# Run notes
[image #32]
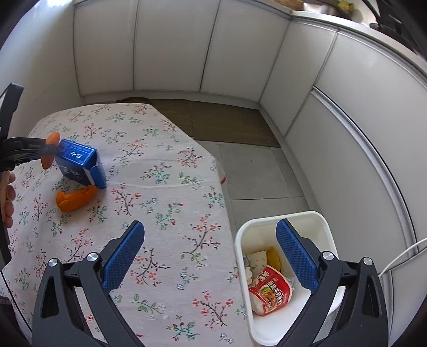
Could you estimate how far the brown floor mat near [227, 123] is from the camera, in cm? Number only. 88.3
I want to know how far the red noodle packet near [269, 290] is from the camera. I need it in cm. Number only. 29.0
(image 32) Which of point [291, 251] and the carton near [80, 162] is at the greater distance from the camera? carton near [80, 162]
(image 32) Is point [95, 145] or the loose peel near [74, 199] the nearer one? loose peel near [74, 199]
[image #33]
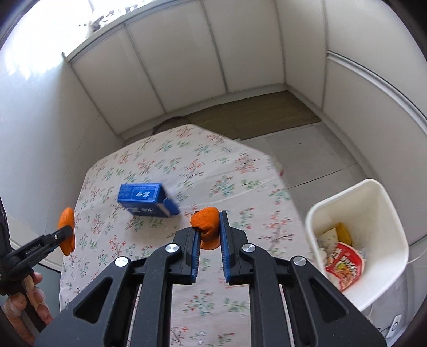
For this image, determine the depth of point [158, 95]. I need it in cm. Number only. 84.6
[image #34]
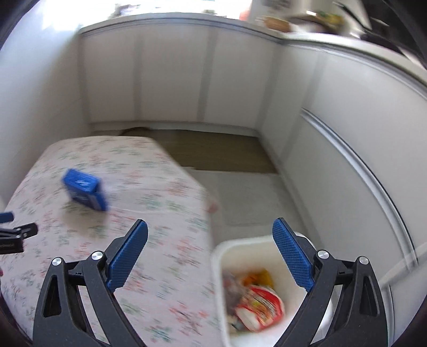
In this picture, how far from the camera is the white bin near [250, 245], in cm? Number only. 28.5
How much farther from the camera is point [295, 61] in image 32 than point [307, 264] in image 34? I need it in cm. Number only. 52.5
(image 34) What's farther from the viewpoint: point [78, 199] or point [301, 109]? point [301, 109]
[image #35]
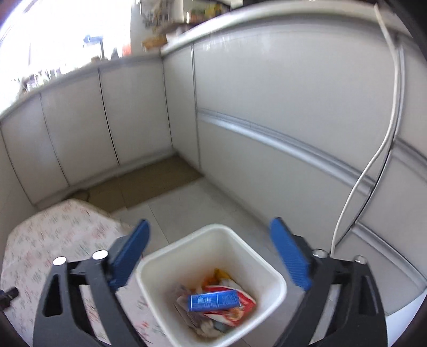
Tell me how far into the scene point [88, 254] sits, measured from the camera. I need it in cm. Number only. 27.7
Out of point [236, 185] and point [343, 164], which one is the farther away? point [236, 185]
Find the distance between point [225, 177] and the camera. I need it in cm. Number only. 72.0
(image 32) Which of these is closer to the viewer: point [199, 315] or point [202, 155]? point [199, 315]
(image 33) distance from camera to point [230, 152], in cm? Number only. 36.8
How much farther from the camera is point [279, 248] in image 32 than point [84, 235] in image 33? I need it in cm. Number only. 8.4
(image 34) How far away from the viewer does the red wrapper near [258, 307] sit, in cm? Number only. 28.6
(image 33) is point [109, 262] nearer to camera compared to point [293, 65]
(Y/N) Y.
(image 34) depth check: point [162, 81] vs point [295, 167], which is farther point [162, 81]
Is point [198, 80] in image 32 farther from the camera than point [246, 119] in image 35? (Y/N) Y.
